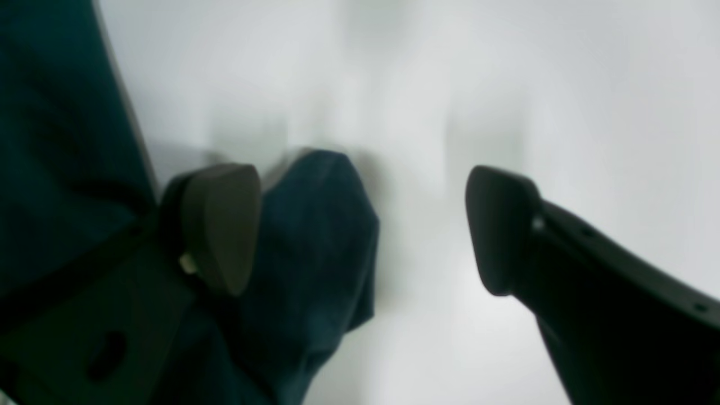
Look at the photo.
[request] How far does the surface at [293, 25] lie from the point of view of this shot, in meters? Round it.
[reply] around 0.16 meters
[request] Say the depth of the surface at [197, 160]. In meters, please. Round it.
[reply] around 0.16 meters
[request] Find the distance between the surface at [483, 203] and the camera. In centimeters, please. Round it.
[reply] around 9 centimeters
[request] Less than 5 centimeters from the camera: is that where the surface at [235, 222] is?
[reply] no
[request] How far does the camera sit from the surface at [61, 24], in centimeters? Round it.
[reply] around 15 centimeters
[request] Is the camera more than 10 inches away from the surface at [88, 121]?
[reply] no
